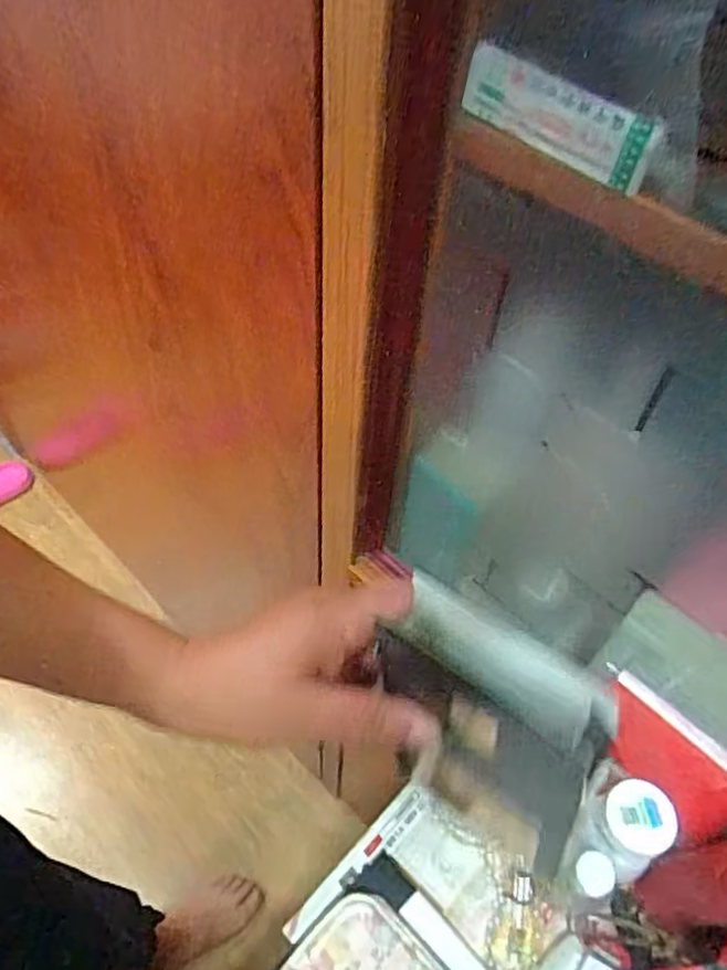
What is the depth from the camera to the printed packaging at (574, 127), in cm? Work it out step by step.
Opposite edges: (466, 75), (650, 162)
Actual size across the line of sight ≈ 7.8 cm
Size in the image = √((650 - 466)² + (162 - 75)²) = 204 px
Focal length ≈ 690 px
Depth = focal length × actual size / size in the image = 690 × 7.8 / 204 = 26.4 cm
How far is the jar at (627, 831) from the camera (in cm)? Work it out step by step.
Opposite edges: (591, 847), (664, 793)
Actual size across the line of sight ≈ 5.4 cm
Size in the image = √((664 - 591)² + (847 - 793)²) = 91 px
Depth = focal length × actual size / size in the image = 690 × 5.4 / 91 = 40.9 cm
